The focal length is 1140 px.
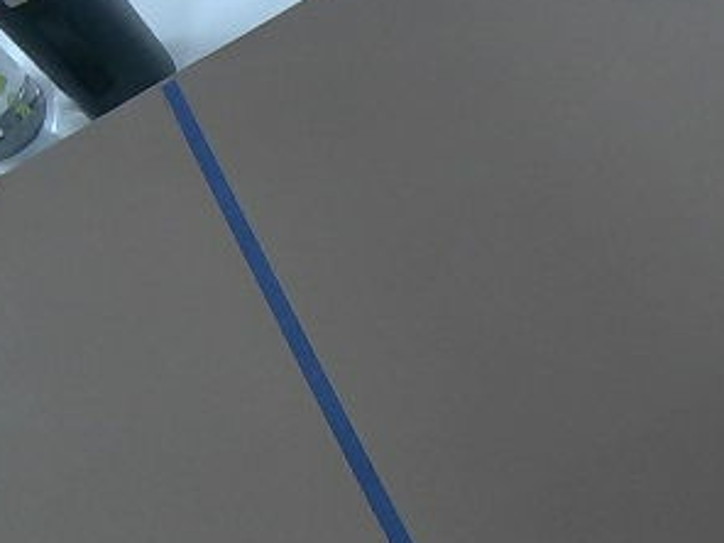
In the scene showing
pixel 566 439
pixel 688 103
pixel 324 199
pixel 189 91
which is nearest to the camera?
pixel 566 439

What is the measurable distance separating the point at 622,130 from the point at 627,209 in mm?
45

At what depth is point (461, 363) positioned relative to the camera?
0.56 meters

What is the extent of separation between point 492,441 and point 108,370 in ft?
0.69

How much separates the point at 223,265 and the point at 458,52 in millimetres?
175

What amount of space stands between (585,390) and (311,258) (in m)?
0.16

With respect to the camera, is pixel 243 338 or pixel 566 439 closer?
pixel 566 439

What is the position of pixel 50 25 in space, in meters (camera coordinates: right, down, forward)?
(-0.181, -0.143, 0.691)

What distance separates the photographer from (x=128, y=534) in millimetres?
579

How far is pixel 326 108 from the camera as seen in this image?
64.4cm

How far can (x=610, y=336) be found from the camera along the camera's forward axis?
549 mm

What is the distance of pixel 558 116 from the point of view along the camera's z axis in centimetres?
60.2

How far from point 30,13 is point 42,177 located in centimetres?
9.4

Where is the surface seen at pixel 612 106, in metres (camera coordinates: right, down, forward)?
(0.133, -0.088, 0.596)

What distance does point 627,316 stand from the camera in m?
0.55

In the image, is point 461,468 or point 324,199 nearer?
point 461,468

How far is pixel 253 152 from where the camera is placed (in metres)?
0.65

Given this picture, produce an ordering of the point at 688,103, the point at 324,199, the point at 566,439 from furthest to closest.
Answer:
the point at 324,199 → the point at 688,103 → the point at 566,439

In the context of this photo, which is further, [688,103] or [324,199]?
[324,199]

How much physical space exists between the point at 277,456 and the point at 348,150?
0.564ft

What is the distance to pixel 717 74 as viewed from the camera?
586mm

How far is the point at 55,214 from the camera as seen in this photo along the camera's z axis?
2.182 ft

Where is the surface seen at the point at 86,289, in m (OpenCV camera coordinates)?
(-0.149, 0.010, 0.640)
